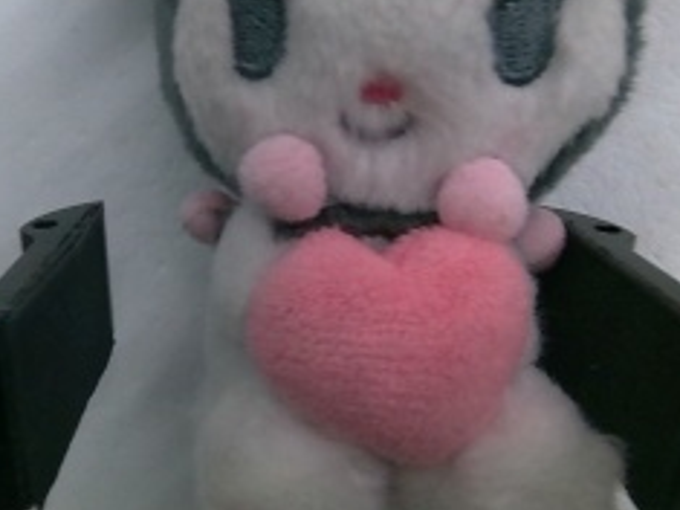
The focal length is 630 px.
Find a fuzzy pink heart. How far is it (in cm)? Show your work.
Pixel: (389, 331)
Edge pixels: (253, 301), (513, 370)
Size in pixels = √((513 − 253)² + (370 − 301)²) = 269 px
Physical size ≈ 2.4 cm
Distance = focal length × physical size ÷ size in pixels = 630 × 2.4 ÷ 269 = 5.6 cm
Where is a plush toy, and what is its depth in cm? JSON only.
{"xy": [400, 4], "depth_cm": 5.5}
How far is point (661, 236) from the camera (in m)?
0.113
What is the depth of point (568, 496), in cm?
5.6
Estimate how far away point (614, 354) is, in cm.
7.1
